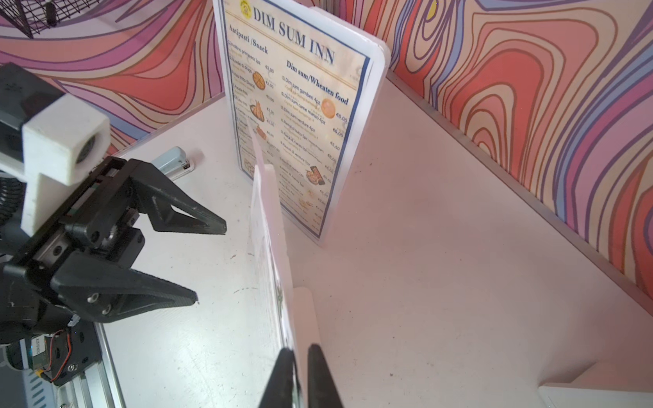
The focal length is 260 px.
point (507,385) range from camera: 38 cm
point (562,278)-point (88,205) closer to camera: point (88,205)
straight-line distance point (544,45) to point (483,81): 9 cm
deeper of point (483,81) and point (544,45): point (483,81)
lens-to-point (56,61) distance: 42 cm
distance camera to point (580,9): 36 cm
